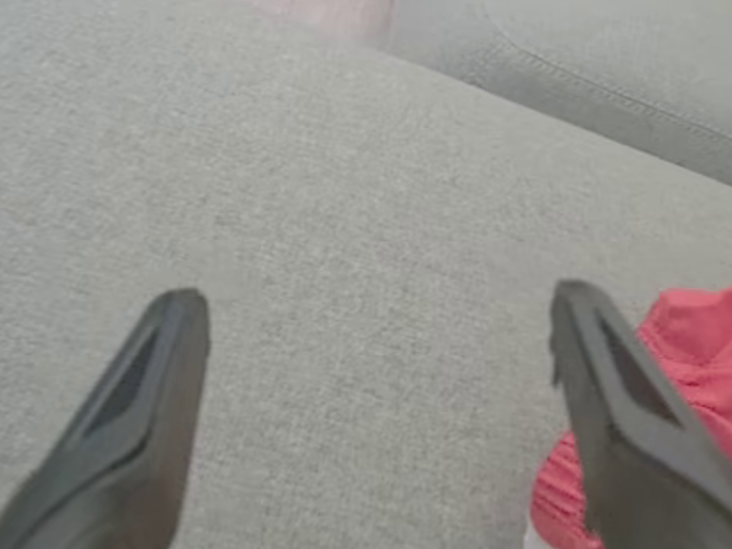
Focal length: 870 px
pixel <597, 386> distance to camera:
0.089 m
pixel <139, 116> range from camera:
0.324 m
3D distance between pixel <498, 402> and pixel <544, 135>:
0.218 m
